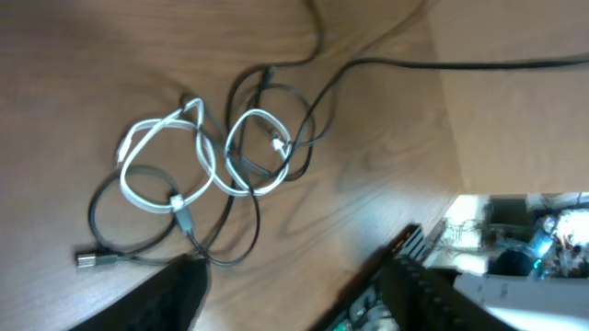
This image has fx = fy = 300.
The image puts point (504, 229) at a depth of 260.8 centimetres.
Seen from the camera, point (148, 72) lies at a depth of 31.6 centimetres.
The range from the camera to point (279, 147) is 43.1 centimetres.
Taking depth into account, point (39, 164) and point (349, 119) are 44.3 centimetres apart.
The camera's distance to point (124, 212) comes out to 29.1 centimetres.
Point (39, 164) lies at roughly 24.9 centimetres from the camera.
